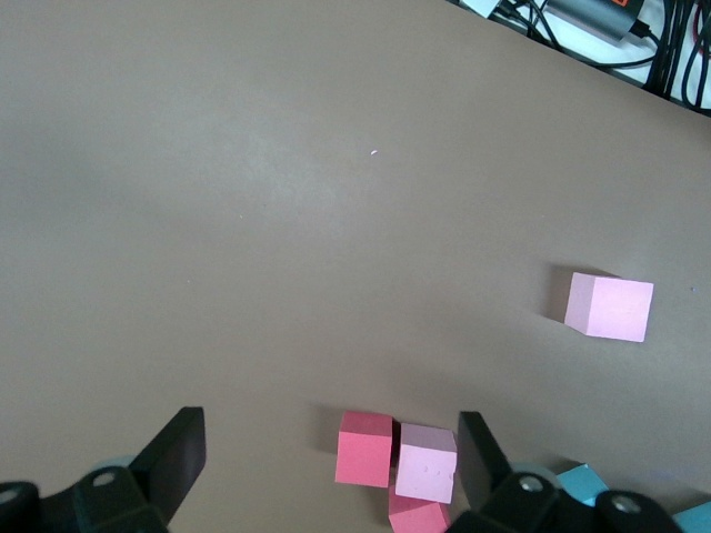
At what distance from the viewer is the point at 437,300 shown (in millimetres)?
522

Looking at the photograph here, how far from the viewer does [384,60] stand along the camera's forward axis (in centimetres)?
50.9

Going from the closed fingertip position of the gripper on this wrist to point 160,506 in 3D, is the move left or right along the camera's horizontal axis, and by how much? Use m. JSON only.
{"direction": "left", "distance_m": 0.045}

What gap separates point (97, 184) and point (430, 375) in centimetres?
48.7

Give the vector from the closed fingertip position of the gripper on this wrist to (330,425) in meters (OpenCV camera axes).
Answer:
(-0.026, 0.133, 0.378)

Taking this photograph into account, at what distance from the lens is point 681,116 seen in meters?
0.485

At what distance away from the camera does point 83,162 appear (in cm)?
54.7

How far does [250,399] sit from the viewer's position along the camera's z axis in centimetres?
54.9

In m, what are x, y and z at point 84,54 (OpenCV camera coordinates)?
(-0.346, -0.273, 0.539)

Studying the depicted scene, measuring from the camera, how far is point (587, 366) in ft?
1.678

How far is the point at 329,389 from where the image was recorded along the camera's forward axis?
21.25 inches

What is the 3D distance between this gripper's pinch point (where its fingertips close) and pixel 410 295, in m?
0.368

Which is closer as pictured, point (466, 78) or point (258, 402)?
point (466, 78)

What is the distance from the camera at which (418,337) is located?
1.726 feet

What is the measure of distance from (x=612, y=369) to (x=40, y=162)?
2.495 ft

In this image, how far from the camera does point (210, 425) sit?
0.556 metres

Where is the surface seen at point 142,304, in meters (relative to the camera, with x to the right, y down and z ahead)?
(-0.279, 0.043, 0.553)

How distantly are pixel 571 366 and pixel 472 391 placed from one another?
0.121 m

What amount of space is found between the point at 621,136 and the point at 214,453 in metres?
0.632

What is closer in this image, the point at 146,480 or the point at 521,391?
the point at 146,480

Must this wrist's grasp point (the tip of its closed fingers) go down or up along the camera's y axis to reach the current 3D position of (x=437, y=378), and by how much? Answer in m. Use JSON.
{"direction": "down", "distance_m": 0.069}

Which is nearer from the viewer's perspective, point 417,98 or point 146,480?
point 146,480

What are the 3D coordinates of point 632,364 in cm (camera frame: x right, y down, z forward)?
(32.5, 11.1, 50.7)

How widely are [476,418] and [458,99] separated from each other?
0.448m

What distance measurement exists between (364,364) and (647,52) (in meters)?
0.490
